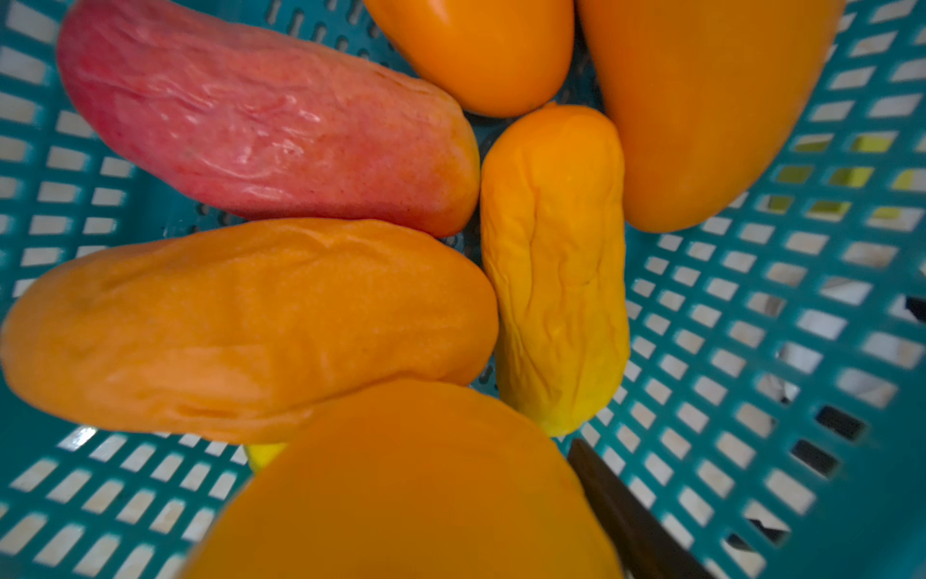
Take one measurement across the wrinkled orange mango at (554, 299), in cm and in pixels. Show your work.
Actual size ~ 10.1 cm
Opposite edges: (549, 105), (559, 435)
Size in pixels = sqrt((559 - 549)**2 + (435 - 105)**2) = 330 px
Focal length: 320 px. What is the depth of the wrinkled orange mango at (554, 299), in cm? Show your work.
Depth = focal length * actual size / size in pixels = 320 * 10.1 / 330 = 9.8 cm
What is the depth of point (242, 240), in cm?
8.1
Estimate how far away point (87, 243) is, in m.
0.114
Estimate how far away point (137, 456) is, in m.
0.121
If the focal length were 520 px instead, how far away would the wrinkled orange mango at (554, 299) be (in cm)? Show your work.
Depth = focal length * actual size / size in pixels = 520 * 10.1 / 330 = 15.9 cm
